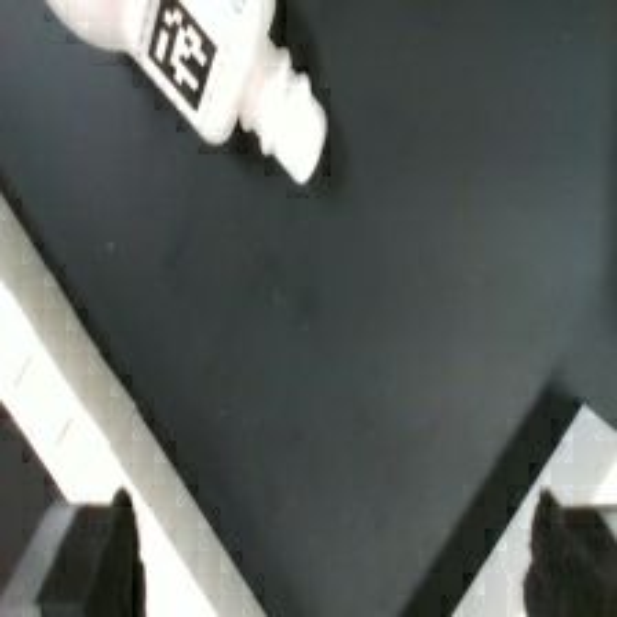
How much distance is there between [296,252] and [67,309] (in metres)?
0.100

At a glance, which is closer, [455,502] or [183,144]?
[183,144]

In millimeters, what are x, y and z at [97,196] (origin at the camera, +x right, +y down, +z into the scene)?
(-94, -26, 190)

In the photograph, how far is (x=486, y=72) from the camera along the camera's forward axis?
0.196m

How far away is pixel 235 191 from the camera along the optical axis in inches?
7.62

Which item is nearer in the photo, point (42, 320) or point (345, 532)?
point (42, 320)

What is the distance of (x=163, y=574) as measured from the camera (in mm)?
177

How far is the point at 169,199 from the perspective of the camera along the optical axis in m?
0.192

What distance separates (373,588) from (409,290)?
85 mm

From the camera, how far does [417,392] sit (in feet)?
0.680

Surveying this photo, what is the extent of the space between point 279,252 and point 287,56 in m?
0.052

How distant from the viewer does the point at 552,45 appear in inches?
7.74

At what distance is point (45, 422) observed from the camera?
0.552 ft

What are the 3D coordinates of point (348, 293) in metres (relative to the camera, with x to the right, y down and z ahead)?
(0.016, -0.003, 0.201)

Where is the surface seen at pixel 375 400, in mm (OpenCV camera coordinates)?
(30, 26, 207)

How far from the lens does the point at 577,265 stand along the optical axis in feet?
0.678

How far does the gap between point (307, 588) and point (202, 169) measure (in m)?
0.123

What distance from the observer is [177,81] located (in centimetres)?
15.7

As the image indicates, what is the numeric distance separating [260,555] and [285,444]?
0.033m

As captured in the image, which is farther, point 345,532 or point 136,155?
point 345,532

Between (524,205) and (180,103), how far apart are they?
0.154 metres
